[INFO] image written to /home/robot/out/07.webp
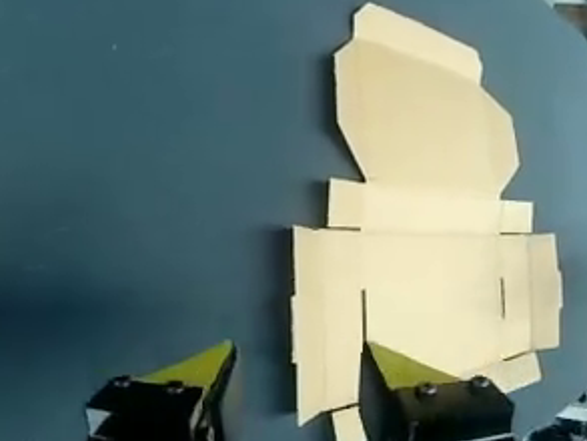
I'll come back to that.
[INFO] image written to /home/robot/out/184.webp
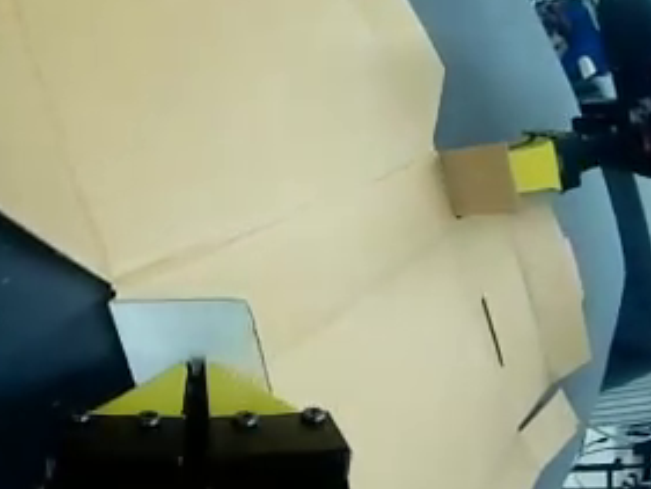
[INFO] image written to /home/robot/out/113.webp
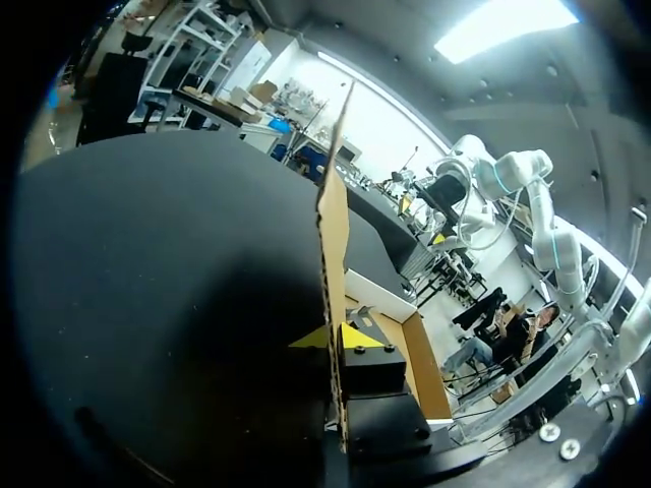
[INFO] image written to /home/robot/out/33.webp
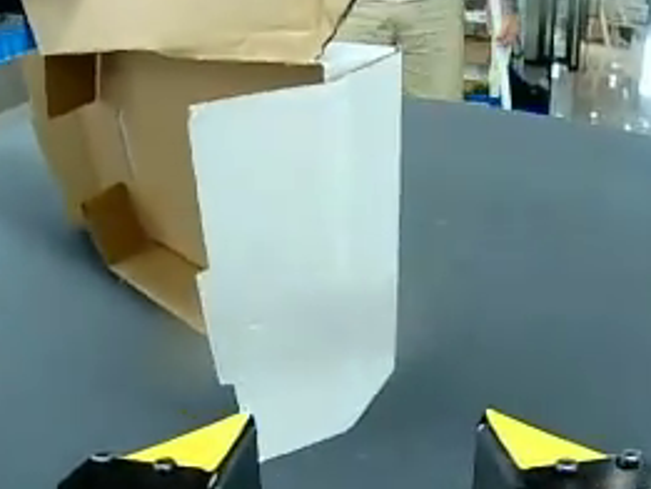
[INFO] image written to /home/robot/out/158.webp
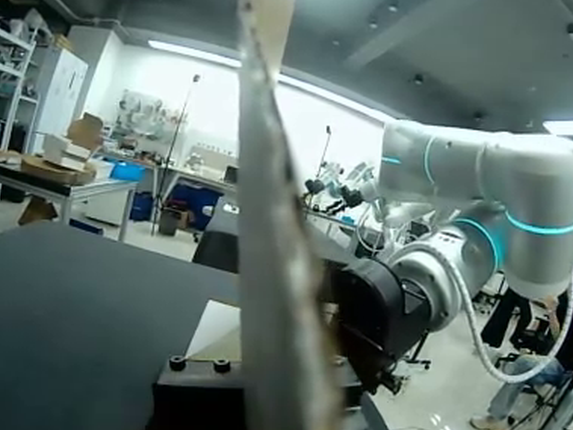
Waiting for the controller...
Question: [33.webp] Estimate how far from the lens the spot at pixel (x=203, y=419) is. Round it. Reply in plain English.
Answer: The distance between the lens and the spot at pixel (x=203, y=419) is 20 cm.

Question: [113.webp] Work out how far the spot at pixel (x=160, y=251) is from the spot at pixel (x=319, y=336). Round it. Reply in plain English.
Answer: A straight line from the spot at pixel (x=160, y=251) to the spot at pixel (x=319, y=336) would be 18 cm long.

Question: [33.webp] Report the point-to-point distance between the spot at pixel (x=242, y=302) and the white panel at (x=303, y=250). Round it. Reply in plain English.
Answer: The straight-line distance between the spot at pixel (x=242, y=302) and the white panel at (x=303, y=250) is 2 cm.

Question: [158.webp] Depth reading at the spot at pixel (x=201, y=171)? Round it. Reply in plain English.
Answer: Along the camera's viewing axis, the spot at pixel (x=201, y=171) is 433 cm out.

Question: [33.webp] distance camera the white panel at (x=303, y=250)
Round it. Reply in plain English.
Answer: In camera coordinates, the white panel at (x=303, y=250) has a depth of 15 cm.

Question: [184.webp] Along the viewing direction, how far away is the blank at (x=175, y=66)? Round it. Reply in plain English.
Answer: Judging by eye, the blank at (x=175, y=66) is 15 cm from the camera.

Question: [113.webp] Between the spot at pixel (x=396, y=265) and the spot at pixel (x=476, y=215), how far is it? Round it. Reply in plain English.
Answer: distance from the spot at pixel (x=476, y=215) to the spot at pixel (x=396, y=265) is roughly 71 cm

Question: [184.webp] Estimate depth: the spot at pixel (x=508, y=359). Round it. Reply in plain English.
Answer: The distance between the lens and the spot at pixel (x=508, y=359) is 28 cm.

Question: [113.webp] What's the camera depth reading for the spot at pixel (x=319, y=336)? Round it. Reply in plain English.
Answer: The estimated depth of the spot at pixel (x=319, y=336) from the camera is 10 cm.

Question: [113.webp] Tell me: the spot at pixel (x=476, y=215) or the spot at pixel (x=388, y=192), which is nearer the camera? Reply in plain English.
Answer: Weighing the spot at pixel (x=476, y=215) against the spot at pixel (x=388, y=192) for camera distance, the nearer is the spot at pixel (x=476, y=215).

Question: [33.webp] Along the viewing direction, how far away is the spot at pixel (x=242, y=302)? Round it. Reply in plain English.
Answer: Judging by eye, the spot at pixel (x=242, y=302) is 15 cm from the camera.

